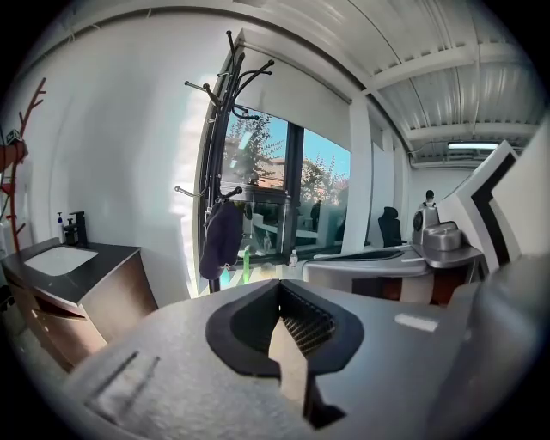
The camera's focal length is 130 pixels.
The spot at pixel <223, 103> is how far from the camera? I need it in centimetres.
Around 35.0 centimetres.
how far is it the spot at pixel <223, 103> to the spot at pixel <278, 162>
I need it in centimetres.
Around 78.1 centimetres.
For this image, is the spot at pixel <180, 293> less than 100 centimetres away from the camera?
Yes.
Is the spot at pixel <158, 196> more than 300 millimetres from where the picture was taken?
Yes.
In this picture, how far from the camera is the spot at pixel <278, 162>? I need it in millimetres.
Around 1100 millimetres.
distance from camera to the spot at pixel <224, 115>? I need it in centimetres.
Around 37.3 centimetres.
